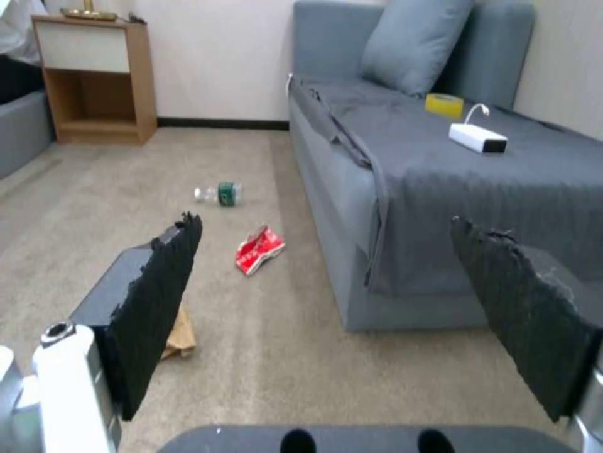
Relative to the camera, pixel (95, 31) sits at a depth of 56 in.
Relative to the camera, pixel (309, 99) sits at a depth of 43 in.
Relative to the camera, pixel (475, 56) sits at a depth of 47 in.
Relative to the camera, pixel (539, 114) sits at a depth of 43 in.
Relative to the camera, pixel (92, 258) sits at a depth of 34 in.
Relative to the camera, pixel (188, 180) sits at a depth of 52 in.
